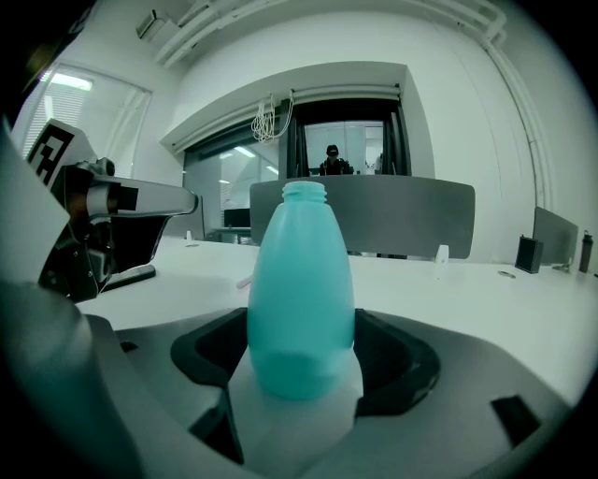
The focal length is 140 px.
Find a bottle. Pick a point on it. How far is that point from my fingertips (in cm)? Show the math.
Where the fingertips would meet: pixel (291, 307), depth ≈ 10.7 cm
Bottle: pixel (302, 310), depth ≈ 6.4 cm
Forward = object depth - fingertip depth = 6.4 - 10.7 = -4.3 cm
Right of the fingertips ≈ 0.8 cm
Down from the fingertips ≈ -2.0 cm
Total distance = √(forward² + right² + down²) = √((-4.3)² + 0.8² + (-2.0)²) = 4.8 cm
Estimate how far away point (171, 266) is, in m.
0.306
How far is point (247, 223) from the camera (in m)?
1.606
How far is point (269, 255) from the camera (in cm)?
7.5
